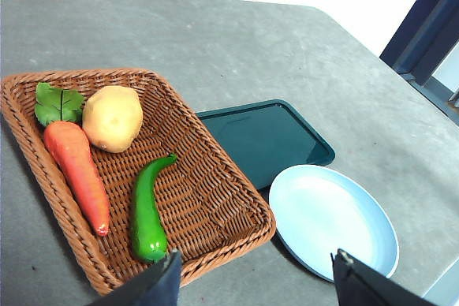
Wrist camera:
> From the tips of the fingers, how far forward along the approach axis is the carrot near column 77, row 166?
about 23.2 cm
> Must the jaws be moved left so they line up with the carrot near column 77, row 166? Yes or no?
yes
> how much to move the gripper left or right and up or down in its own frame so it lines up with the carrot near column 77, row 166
left by 18.1 cm / down by 3.2 cm
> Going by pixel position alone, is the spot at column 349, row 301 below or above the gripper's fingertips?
below
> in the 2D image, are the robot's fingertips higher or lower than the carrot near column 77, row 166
lower
